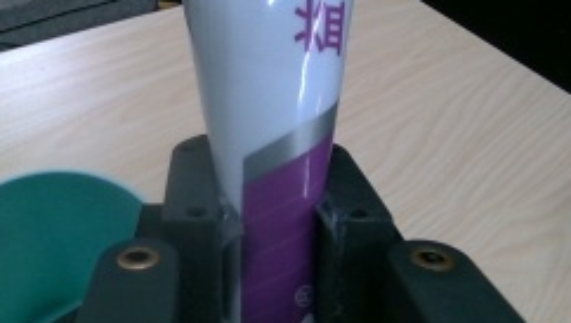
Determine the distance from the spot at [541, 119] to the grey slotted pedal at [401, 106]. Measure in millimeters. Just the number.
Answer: no grey slotted pedal visible
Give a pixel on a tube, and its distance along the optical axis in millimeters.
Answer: [274, 218], 85 mm
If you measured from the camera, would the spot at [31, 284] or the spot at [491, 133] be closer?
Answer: spot at [31, 284]
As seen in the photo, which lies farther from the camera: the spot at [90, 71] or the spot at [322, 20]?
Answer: spot at [90, 71]
